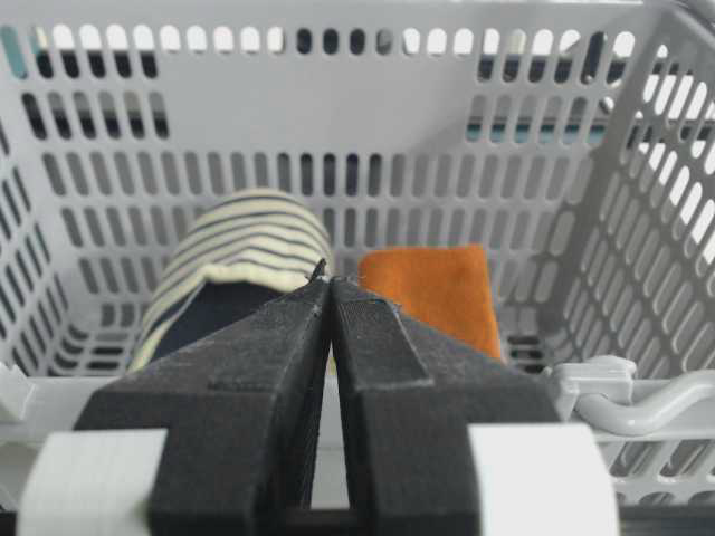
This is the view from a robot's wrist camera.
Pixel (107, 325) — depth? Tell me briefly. The distance between the lens and pixel (107, 325) is 558 millimeters.
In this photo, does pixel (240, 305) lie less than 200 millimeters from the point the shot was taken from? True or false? False
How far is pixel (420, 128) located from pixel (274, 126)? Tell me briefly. The direct distance between pixel (420, 128) and pixel (274, 126) works out to 97 millimeters.
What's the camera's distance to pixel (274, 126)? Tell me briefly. Pixel (274, 126) is at a depth of 467 millimeters.
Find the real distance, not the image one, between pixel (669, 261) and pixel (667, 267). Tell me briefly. Taking depth into account, pixel (669, 261) and pixel (667, 267) are 3 millimeters apart.
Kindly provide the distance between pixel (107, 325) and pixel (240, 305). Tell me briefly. A string stretched from pixel (107, 325) to pixel (240, 305) would measure 209 millimeters.
